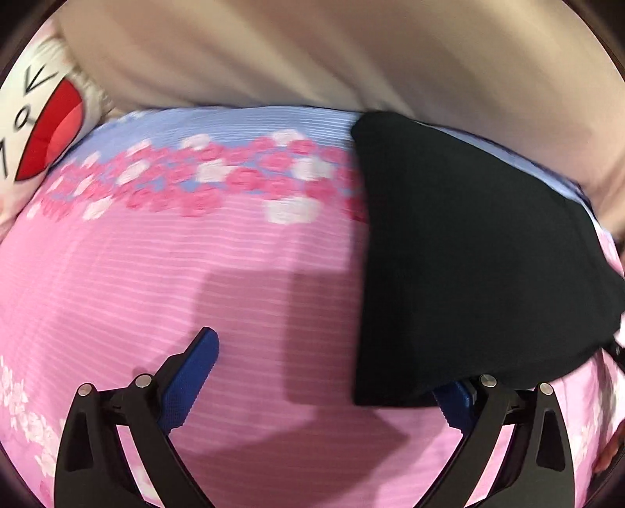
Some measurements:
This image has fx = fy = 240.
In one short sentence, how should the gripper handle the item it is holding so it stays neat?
Keep a steady grip on its edge and lower it flat so the fabric doesn't bunch up.
Distance of the pink striped bedsheet at (195, 273) from the lens in cm? Digits only.
13.8
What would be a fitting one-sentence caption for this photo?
A robotic gripper holds a folded dark cloth above a patterned bed.
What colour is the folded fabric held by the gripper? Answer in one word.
Black
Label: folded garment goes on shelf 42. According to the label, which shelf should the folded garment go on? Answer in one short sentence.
The folded garment should go on shelf 42.
depth from camera for the point at (338, 296)
I need it in cm. Digits only.
13.7
